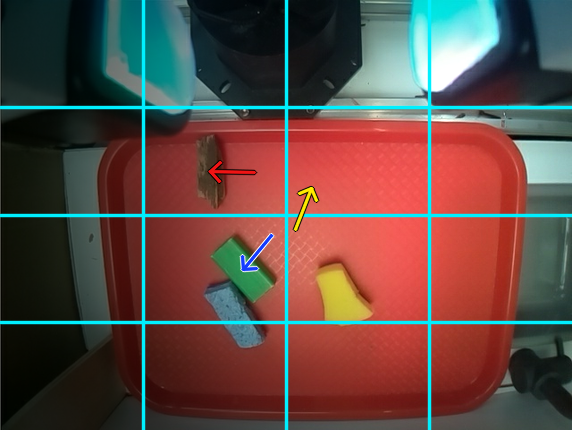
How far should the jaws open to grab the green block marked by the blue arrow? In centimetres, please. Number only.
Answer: 3.1
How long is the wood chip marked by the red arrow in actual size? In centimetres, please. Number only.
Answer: 6.5
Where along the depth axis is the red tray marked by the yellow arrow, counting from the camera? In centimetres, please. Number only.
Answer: 28.4
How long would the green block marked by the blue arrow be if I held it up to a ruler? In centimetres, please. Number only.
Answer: 6.1
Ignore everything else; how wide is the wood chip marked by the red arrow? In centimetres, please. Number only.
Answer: 2.5
